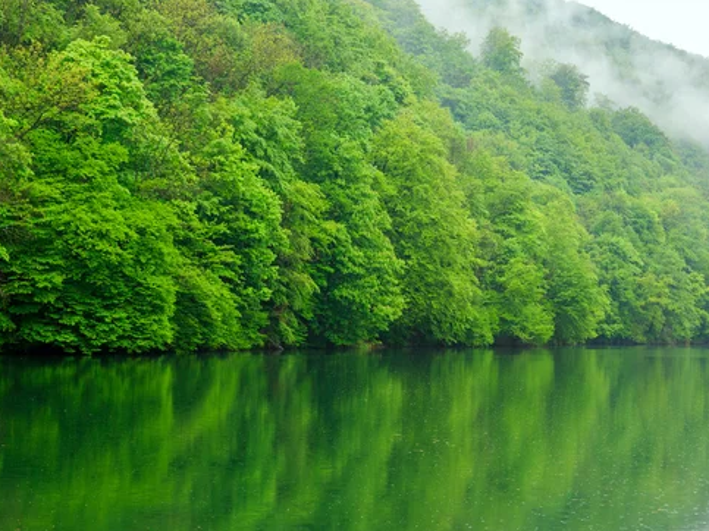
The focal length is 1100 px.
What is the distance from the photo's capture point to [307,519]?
54.0ft

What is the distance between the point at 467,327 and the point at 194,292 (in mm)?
31162

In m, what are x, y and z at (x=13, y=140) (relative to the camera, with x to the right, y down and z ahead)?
(-12.41, -4.58, 40.28)

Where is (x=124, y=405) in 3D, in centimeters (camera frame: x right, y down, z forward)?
(-595, 362, 2846)

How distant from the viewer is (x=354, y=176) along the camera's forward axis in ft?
215

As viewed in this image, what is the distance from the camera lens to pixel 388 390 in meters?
38.0

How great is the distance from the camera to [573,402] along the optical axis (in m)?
38.4

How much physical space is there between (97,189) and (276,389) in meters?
13.4

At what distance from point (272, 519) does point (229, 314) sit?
3784 cm

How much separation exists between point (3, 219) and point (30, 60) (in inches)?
316

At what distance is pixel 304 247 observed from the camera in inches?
2341

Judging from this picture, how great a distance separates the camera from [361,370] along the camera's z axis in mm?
48245

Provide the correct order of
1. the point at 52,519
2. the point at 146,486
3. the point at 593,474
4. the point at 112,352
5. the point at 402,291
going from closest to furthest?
the point at 52,519 → the point at 146,486 → the point at 593,474 → the point at 112,352 → the point at 402,291

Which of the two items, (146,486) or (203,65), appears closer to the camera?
(146,486)

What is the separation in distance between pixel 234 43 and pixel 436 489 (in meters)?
50.8

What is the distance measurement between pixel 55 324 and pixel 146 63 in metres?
17.9

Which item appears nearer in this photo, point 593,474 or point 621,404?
point 593,474

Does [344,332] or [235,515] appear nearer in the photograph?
[235,515]

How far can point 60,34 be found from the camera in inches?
1995

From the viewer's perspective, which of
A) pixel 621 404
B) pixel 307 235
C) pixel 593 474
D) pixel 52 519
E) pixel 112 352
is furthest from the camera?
pixel 307 235

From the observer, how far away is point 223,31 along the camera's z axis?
65.7 meters

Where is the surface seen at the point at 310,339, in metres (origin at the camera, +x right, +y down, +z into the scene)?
(-2.67, 4.49, 66.61)

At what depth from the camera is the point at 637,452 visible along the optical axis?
1036 inches
